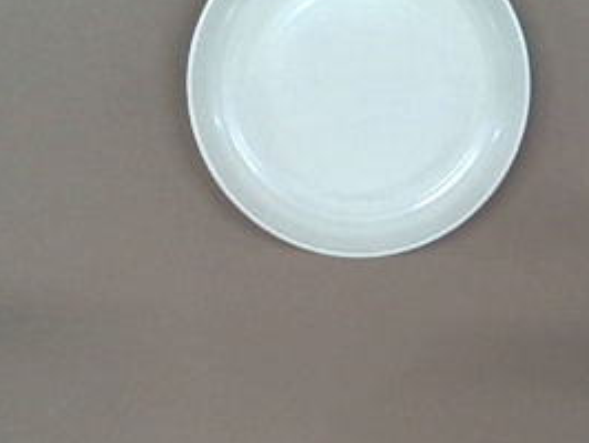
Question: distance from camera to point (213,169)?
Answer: I'd say 0.517 meters.

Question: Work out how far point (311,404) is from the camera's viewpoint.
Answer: Around 0.578 meters.

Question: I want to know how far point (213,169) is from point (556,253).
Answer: Straight line: 0.222 meters.

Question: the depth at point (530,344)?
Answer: Its depth is about 0.554 meters.

